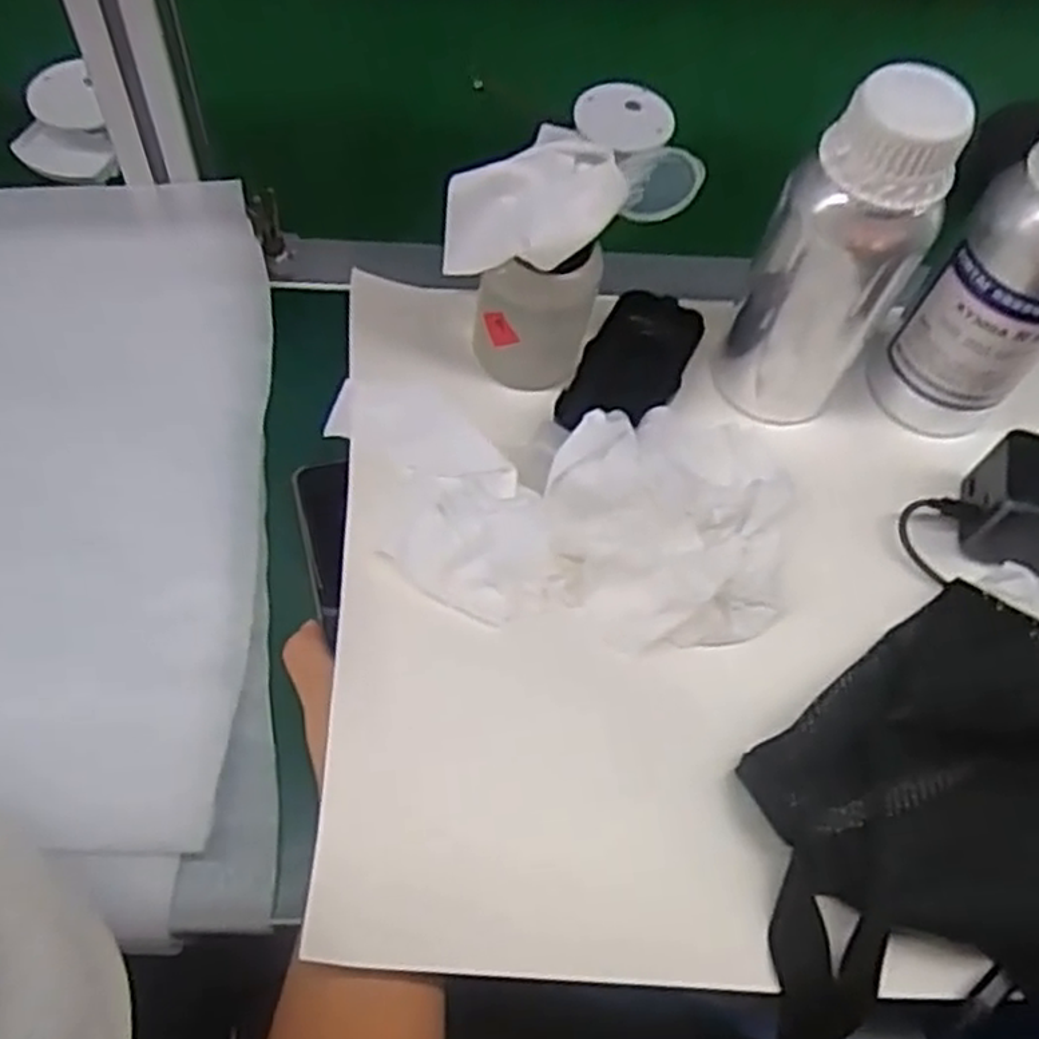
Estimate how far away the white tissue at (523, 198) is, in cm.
42.2
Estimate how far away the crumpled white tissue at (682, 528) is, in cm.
45.7
